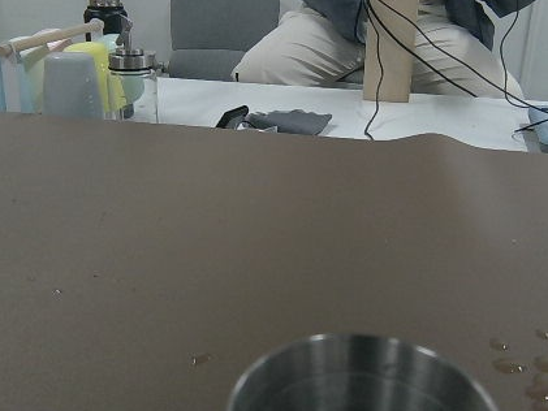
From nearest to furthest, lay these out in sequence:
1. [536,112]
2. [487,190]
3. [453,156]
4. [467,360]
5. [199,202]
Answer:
[467,360], [199,202], [487,190], [453,156], [536,112]

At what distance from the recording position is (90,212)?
0.456m

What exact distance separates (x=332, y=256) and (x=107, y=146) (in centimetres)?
29.7

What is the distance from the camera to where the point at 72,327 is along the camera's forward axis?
324 millimetres

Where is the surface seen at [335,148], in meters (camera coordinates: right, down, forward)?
(0.061, -0.057, 0.603)

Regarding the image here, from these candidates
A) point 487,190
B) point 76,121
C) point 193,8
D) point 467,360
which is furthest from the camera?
point 193,8

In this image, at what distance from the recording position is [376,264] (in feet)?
1.275

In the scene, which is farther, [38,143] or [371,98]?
[371,98]

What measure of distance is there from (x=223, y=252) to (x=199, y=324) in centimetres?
8.0

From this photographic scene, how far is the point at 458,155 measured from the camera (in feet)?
1.902

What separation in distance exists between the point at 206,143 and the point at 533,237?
1.060 feet

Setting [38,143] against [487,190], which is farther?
[38,143]

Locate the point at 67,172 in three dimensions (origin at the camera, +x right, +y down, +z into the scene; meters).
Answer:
(-0.180, -0.029, 0.531)

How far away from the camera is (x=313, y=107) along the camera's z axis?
115.4cm

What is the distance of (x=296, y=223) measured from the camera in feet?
1.455

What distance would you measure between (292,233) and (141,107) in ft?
1.214

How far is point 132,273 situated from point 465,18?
4.370ft

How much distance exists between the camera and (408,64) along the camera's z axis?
3.815 ft

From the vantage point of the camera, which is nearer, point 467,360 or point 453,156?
point 467,360

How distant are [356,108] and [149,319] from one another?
2.902ft

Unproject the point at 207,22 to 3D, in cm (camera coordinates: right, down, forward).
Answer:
(-25.6, -70.7, 231.9)

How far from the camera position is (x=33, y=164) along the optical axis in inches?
21.53

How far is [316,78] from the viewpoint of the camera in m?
1.428
